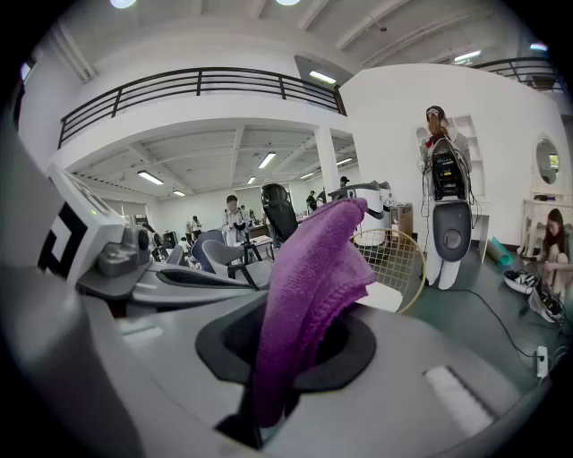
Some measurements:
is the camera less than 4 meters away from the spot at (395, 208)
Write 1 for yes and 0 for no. 1
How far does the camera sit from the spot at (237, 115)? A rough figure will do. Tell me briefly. Its depth is about 1.5 meters.
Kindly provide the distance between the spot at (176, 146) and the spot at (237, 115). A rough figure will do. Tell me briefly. 1.5 meters
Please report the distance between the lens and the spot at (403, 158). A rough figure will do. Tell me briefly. About 1.7 meters from the camera.
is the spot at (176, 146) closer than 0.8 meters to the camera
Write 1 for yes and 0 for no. 0
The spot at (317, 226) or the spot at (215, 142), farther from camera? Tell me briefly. The more distant is the spot at (215, 142).
